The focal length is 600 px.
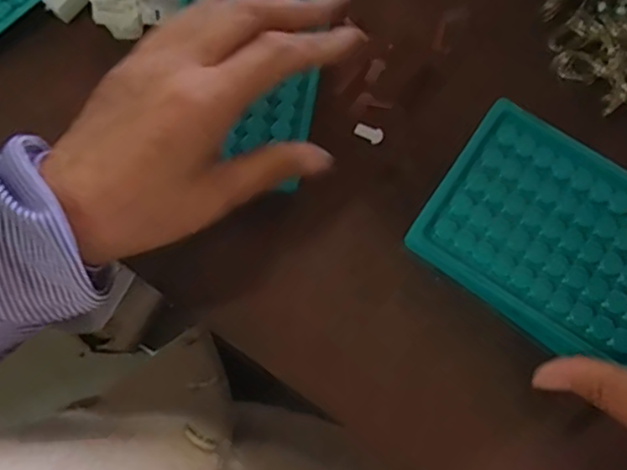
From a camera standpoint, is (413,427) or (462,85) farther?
(462,85)

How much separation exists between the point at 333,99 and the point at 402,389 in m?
0.180

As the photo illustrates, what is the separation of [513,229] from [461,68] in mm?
120

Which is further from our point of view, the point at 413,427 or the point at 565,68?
the point at 565,68

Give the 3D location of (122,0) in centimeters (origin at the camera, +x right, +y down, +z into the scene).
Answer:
(-12.1, -15.0, 38.8)

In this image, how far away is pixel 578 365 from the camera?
0.857 ft

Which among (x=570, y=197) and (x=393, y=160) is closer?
(x=570, y=197)

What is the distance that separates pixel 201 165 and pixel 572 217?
0.193 metres

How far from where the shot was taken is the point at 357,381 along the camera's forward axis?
32.9 centimetres

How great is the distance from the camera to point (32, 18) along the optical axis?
393 millimetres

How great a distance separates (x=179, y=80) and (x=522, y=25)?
0.229 meters

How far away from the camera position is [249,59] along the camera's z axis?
26.7cm

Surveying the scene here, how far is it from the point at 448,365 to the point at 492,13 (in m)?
0.226

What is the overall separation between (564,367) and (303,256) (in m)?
0.156

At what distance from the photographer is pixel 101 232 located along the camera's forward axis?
258mm

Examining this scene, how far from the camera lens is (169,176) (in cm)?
26.0

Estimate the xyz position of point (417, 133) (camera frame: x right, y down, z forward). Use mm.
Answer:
(64, -62, 362)

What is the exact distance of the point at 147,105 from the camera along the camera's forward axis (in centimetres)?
26.0

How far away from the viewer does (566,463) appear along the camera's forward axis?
318 millimetres

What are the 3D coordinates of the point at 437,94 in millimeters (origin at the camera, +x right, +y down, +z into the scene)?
(78, -88, 369)

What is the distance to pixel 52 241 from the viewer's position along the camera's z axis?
0.813ft
